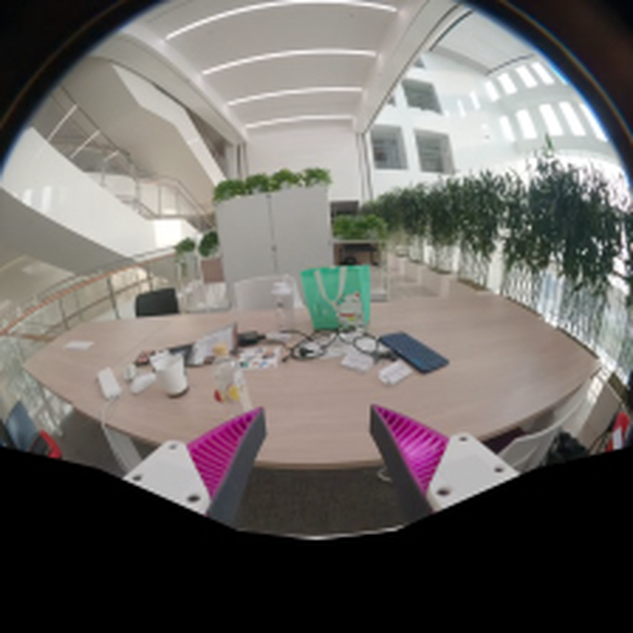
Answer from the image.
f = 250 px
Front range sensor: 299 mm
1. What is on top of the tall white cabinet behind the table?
green plants
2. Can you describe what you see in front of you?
I see a wooden table with a bag, cables, a keyboard and other small items on it, in a bright, modern building with lots of plants.
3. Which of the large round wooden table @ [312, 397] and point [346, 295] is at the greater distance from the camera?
point [346, 295]
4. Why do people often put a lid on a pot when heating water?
A lid keeps the heat in, so the water boils faster.
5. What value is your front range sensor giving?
My front range sensor reads 299 mm.
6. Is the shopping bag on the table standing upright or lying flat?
standing upright
